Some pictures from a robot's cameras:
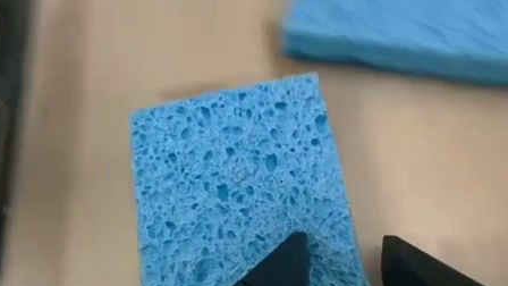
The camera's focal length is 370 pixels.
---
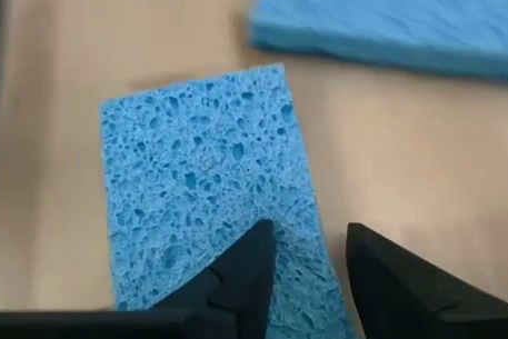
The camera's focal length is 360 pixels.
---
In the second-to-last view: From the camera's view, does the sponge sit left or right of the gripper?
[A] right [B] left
A
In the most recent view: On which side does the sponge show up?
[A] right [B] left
A
